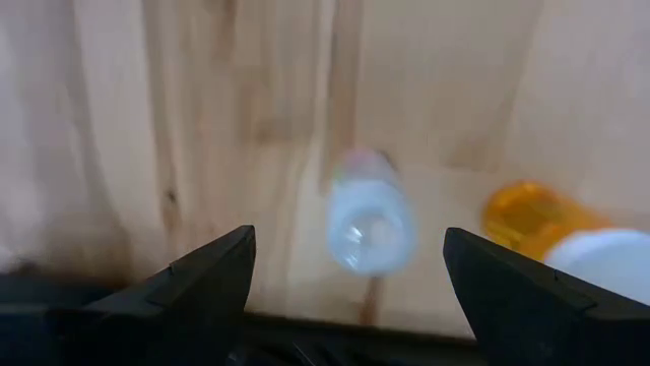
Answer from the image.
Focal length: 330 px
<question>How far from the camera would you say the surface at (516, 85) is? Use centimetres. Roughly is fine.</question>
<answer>About 15 cm</answer>
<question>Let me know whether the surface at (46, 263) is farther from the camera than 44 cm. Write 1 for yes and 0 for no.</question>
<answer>0</answer>
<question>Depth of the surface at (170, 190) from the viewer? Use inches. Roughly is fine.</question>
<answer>About 7 in</answer>
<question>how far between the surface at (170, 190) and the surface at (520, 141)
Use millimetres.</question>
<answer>About 185 mm</answer>
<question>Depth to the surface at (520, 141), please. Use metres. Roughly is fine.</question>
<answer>About 0.16 m</answer>
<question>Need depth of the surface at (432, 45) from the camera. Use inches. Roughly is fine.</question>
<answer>About 6 in</answer>
